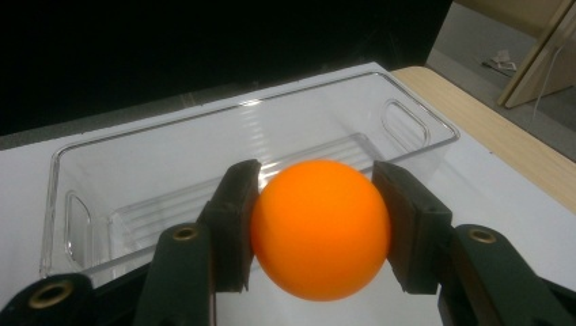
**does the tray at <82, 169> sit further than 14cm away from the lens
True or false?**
true

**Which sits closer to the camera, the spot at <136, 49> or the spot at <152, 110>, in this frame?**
the spot at <136, 49>

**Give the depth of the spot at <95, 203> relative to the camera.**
approx. 21.6cm

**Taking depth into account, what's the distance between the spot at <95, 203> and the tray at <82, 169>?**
approx. 3.0cm

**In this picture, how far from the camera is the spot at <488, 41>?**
approx. 196.9cm

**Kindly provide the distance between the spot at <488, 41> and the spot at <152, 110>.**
approx. 213.8cm

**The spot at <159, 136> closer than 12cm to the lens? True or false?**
false

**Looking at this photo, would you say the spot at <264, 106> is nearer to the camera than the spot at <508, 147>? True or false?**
true

